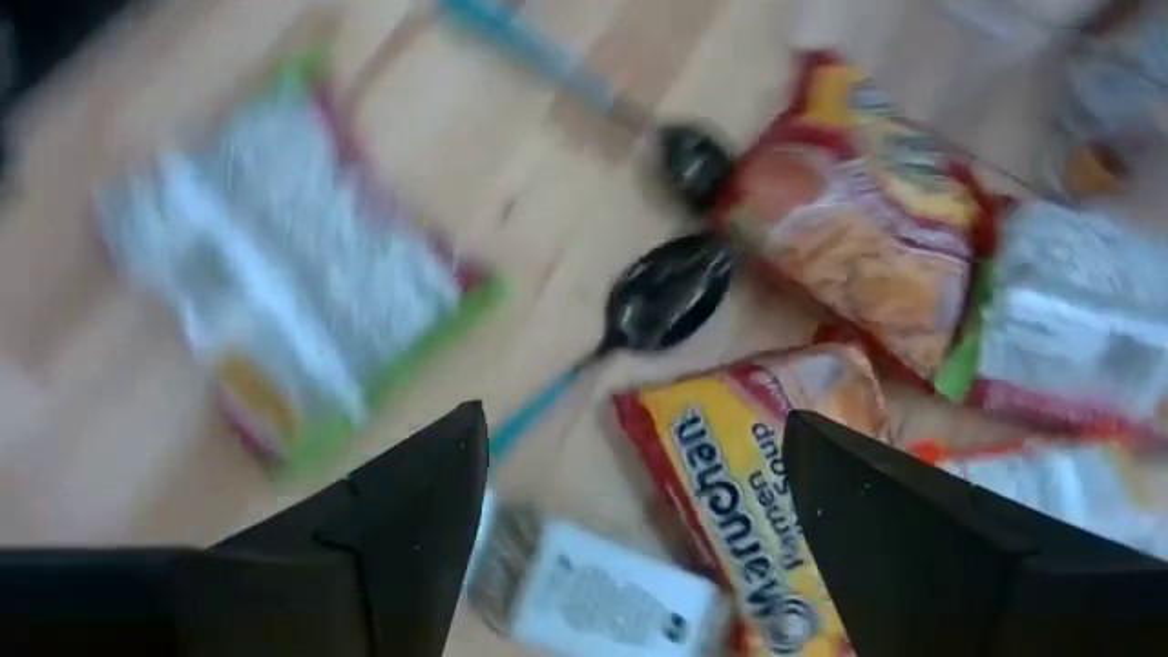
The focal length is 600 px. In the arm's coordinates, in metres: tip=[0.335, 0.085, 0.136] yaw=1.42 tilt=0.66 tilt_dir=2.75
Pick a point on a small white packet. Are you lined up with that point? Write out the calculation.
Small white packet: pixel (584, 584)
Where the gripper would land if it went straight down: (546, 470)
Offset right in the picture ≈ 0.009 m
Offset up in the picture ≈ -0.039 m
Picture right, in the arm's axes = (cos(yaw), sin(yaw)) = (cos(1.42), sin(1.42)) = (0.150, 0.989)
Picture up, in the arm's axes = (-sin(yaw), cos(yaw)) = (-0.989, 0.150)
Move = offset right × picture right + offset up × picture up = 0.009 × (0.150, 0.989) + (-0.039) × (-0.989, 0.150) = (0.040, 0.003) m
Target = tip + move = (0.335, 0.085) + (0.040, 0.003) = (0.375, 0.088) m
Length of the move = √(0.040² + 0.003²) = 0.040 m
Lined up (within 0.02 m)? 0.040 ≥ 0.02, so no
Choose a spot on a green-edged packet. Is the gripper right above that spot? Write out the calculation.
Green-edged packet: pixel (292, 274)
Where the gripper would land if it went straight down: (546, 470)
Offset right in the picture ≈ -0.099 m
Offset up in the picture ≈ 0.068 m
Picture right, in the arm's axes = (cos(yaw), sin(yaw)) = (cos(1.42), sin(1.42)) = (0.150, 0.989)
Picture up, in the arm's axes = (-sin(yaw), cos(yaw)) = (-0.989, 0.150)
Move = offset right × picture right + offset up × picture up = -0.099 × (0.150, 0.989) + 0.068 × (-0.989, 0.150) = (-0.082, -0.088) m
Target = tip + move = (0.335, 0.085) + (-0.082, -0.088) = (0.253, -0.003) m
Length of the move = √((-0.082)² + (-0.088)²) = 0.120 m
Lined up (within 0.02 m)? 0.120 ≥ 0.02, so no
